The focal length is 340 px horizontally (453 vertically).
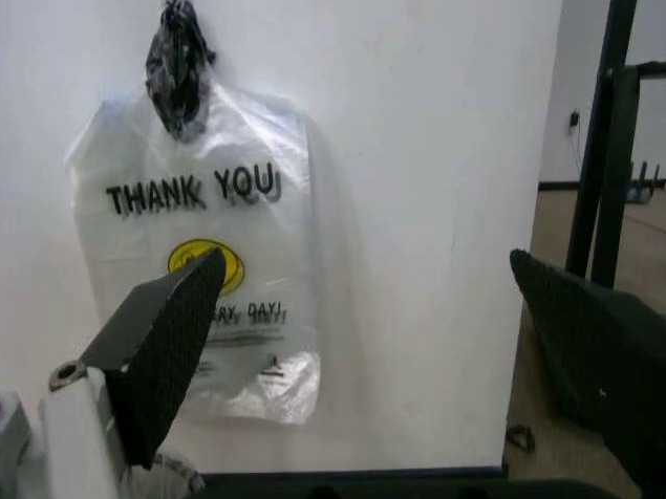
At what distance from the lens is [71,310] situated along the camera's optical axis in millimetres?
545

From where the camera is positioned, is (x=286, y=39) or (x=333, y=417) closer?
(x=286, y=39)

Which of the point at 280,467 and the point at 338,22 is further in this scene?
the point at 280,467

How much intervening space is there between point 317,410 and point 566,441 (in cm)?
56.6

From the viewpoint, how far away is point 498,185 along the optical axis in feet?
1.64

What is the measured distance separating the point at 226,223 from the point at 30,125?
0.30m

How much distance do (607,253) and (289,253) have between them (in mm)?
750

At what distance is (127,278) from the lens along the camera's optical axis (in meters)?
0.50

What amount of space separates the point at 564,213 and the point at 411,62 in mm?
2127

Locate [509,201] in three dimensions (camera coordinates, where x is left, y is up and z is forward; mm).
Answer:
(-262, 53, 507)

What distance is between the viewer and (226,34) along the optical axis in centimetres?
45.1

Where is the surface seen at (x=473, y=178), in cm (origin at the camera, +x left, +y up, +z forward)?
(-20.5, 7.7, 49.9)

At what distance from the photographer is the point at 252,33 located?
0.45 m

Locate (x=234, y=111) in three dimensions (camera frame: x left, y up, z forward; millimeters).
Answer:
(129, 135, 445)

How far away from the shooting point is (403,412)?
59.5cm

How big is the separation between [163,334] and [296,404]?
425 millimetres

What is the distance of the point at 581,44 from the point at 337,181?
253.4cm

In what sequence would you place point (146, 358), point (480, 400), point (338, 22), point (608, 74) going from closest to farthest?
1. point (146, 358)
2. point (338, 22)
3. point (480, 400)
4. point (608, 74)

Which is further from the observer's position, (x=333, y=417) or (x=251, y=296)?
(x=333, y=417)

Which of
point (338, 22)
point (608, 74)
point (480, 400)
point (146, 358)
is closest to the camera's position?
point (146, 358)

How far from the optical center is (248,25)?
44.9 cm

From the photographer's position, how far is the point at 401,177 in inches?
19.61

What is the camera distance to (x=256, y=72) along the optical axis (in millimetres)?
463
